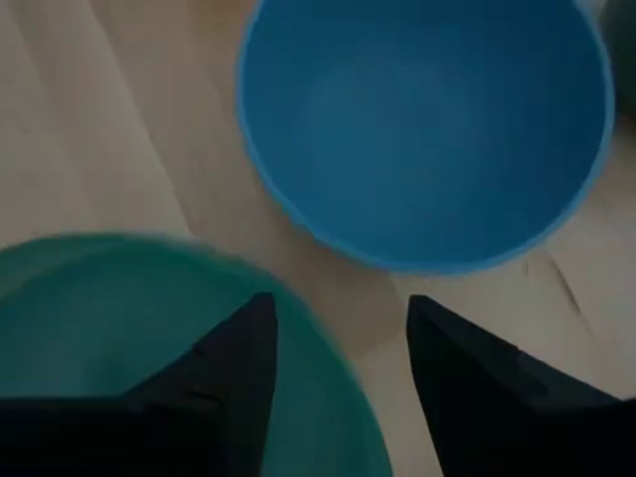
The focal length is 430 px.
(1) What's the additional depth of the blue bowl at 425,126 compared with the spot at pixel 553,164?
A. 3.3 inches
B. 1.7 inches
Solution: B.
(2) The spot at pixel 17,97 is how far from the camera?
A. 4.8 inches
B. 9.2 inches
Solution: B.
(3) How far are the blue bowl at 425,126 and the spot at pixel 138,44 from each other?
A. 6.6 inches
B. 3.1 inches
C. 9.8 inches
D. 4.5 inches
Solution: A.
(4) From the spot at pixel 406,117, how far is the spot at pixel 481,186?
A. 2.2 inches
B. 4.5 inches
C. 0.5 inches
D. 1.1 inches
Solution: A.
